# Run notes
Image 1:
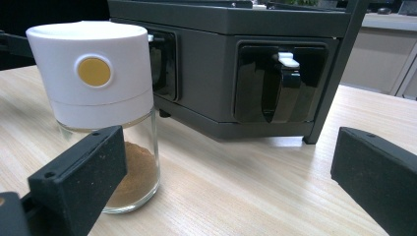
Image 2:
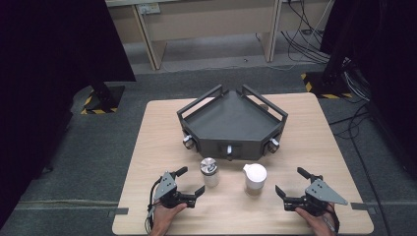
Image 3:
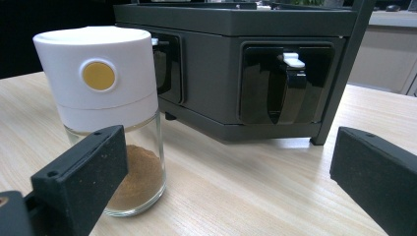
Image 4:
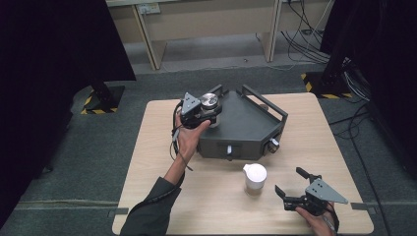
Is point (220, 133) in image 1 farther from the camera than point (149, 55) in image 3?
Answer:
yes
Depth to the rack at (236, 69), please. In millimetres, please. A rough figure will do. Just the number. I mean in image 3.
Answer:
114
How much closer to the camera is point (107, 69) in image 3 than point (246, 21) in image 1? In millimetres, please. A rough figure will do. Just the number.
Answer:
44
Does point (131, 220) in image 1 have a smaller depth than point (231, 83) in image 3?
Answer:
yes
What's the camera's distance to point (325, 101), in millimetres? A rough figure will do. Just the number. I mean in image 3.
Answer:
128
